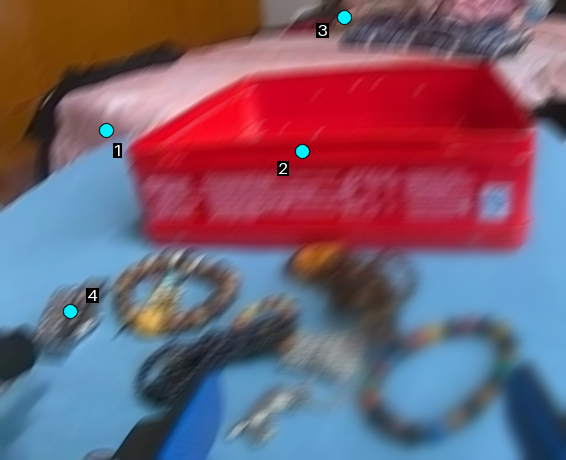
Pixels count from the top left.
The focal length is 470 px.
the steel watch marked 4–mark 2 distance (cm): 15.0
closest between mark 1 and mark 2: mark 2
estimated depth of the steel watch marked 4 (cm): 22.9
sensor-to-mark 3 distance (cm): 245.9
